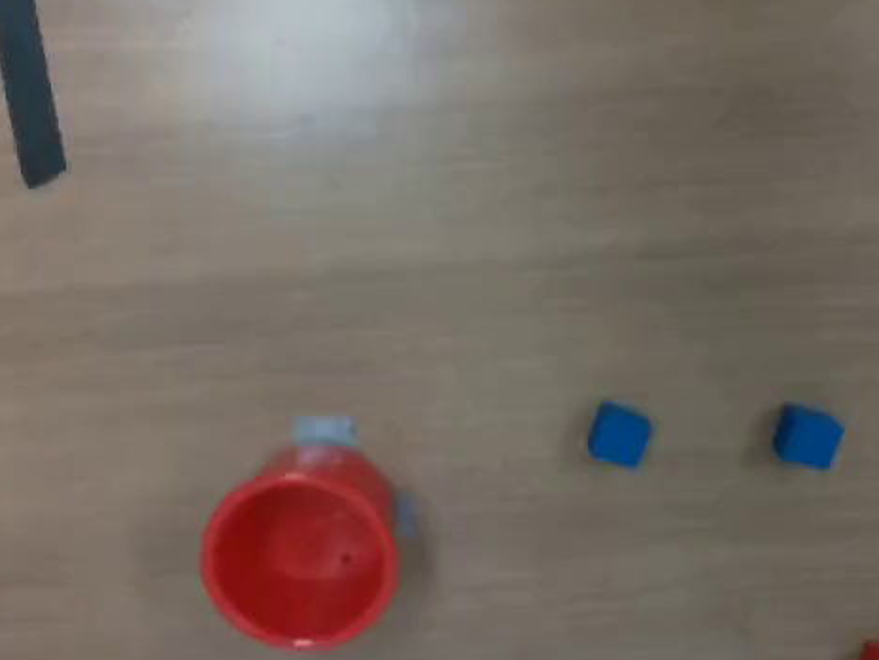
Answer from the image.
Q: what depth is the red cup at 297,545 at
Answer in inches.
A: roughly 24.9 inches
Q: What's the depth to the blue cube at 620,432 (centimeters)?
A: roughly 59.3 centimeters
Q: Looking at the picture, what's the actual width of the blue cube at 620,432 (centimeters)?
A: roughly 3.0 centimeters
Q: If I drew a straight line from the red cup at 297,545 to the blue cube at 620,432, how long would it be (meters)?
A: roughly 0.189 meters
